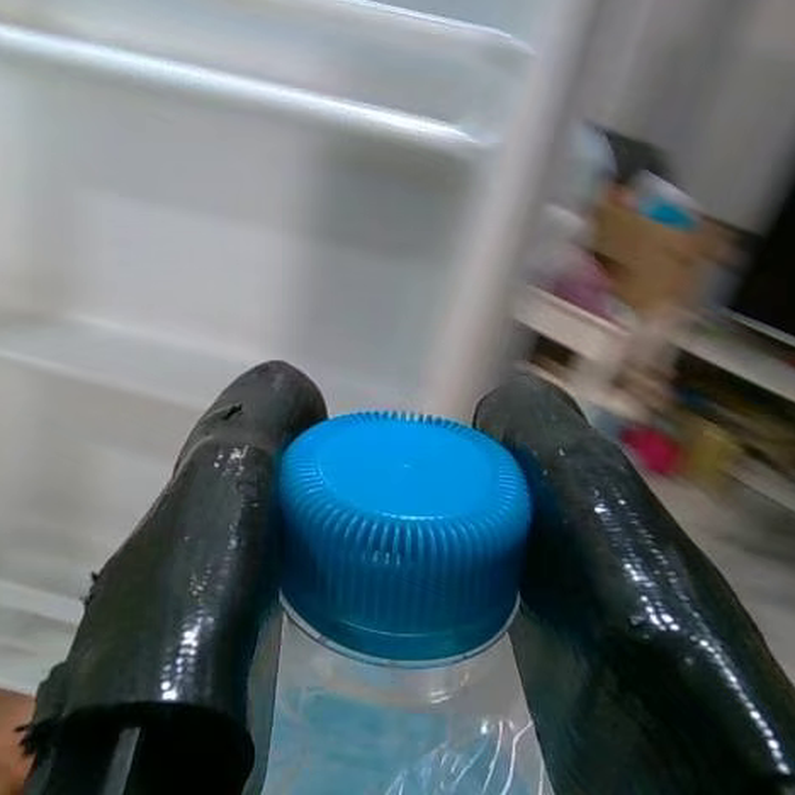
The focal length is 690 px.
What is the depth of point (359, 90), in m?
0.380
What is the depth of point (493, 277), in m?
0.420
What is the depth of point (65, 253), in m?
0.516
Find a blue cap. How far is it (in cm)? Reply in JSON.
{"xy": [406, 507], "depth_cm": 7.0}
